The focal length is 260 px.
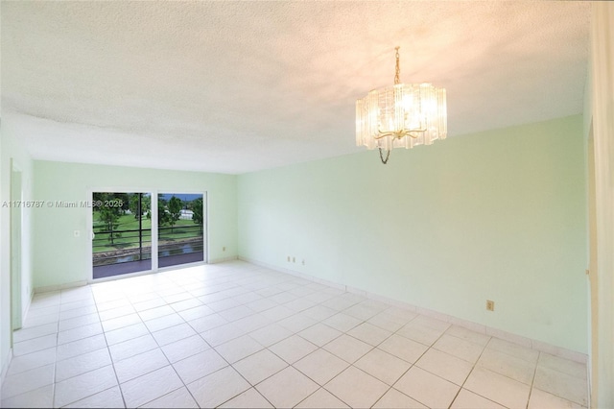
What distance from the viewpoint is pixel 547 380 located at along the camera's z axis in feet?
7.34

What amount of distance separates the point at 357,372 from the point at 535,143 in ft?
9.62

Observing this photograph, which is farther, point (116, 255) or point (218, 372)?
point (116, 255)

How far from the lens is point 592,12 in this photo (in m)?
1.05

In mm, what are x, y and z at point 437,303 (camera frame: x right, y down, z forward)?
(1735, 1316, 3385)

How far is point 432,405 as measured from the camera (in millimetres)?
1926

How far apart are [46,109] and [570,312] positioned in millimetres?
5232

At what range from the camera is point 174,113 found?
238cm

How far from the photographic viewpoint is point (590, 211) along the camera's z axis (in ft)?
6.39

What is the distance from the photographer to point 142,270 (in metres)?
5.67

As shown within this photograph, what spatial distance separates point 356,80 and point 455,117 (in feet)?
4.54

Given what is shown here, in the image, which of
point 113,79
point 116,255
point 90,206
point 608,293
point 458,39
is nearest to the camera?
point 608,293

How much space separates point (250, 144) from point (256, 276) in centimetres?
297

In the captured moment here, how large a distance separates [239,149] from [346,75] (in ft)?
8.18

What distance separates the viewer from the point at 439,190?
3.35 m

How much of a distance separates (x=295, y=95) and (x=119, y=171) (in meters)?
4.82

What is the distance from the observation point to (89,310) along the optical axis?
3.24 meters

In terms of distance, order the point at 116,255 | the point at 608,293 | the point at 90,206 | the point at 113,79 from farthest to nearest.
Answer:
the point at 90,206 → the point at 116,255 → the point at 113,79 → the point at 608,293

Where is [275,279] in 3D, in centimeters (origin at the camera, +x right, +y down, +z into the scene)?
(-62, 151, 511)

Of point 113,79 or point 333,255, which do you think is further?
point 333,255

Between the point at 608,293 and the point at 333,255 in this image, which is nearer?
the point at 608,293

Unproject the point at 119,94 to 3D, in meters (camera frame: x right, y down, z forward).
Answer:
(-1.44, -0.85, 1.97)

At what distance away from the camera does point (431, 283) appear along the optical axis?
3.44 m
